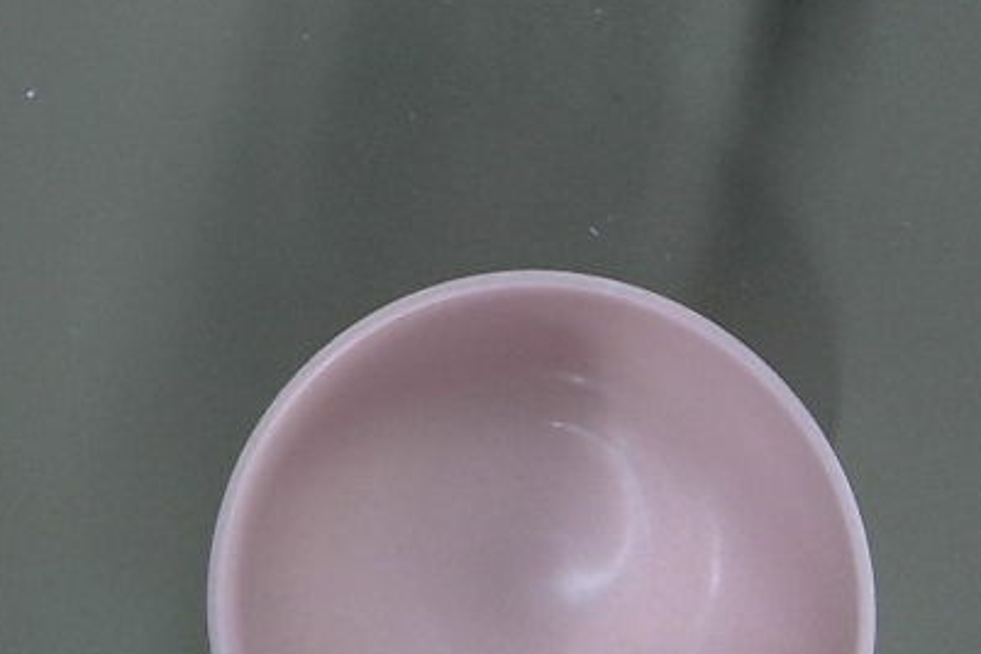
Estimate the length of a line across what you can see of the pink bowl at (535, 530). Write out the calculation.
Actual size ≈ 13.4 cm
Edge pixels: (218, 519), (860, 519)
Apparent size = 860 − 218 = 642 px
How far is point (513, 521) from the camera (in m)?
0.28
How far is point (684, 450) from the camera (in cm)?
27.1
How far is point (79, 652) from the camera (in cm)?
29.0
